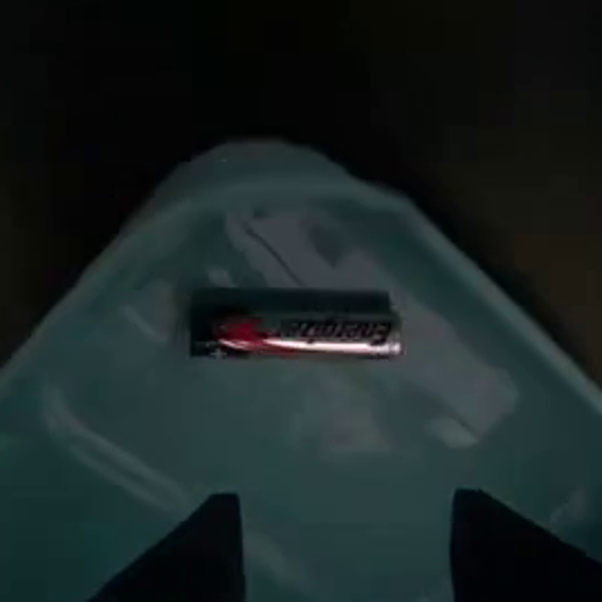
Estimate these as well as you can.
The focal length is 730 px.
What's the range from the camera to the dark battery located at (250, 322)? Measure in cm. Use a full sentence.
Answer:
The dark battery located at (250, 322) has a depth from the camera of 14.6cm.
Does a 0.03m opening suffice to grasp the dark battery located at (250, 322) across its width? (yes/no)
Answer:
Yes
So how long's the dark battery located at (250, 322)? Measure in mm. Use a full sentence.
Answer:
The estimate for the length of the dark battery located at (250, 322) is 43mm.
